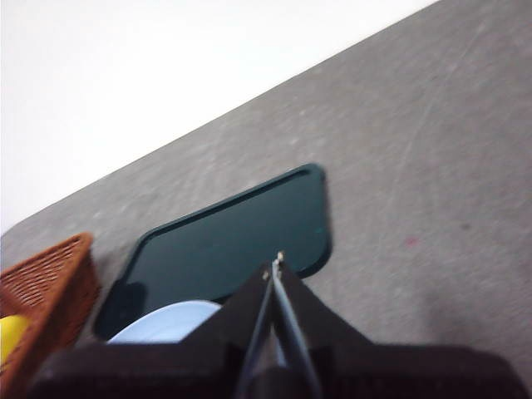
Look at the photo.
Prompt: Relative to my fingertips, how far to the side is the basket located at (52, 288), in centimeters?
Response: left by 22.0

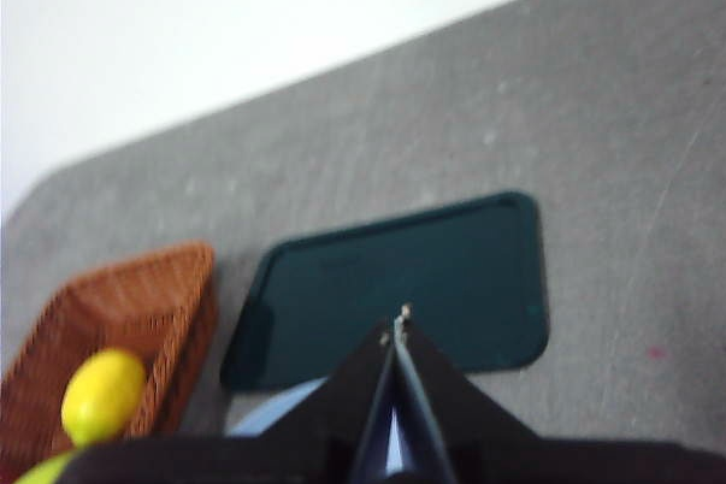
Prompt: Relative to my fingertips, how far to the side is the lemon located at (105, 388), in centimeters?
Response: left by 22.3

